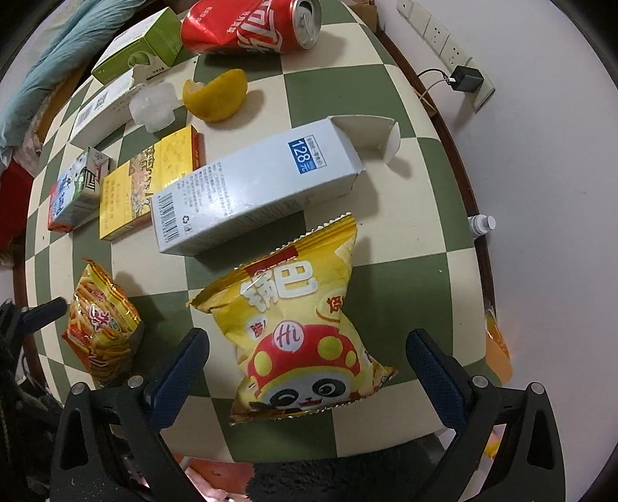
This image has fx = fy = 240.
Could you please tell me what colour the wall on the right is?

The wall is a pale greyish white.

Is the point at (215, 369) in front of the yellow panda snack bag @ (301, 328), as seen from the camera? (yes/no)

no

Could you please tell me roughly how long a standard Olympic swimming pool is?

50 metres

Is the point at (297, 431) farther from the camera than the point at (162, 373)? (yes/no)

yes

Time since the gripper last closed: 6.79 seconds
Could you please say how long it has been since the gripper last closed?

It has been 6.79 seconds since the gripper last closed.

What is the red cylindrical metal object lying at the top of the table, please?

A drink can

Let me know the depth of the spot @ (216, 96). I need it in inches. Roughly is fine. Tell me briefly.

I'd say 5in.

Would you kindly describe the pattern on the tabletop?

It has a checkered pattern of dark green and cream squares.

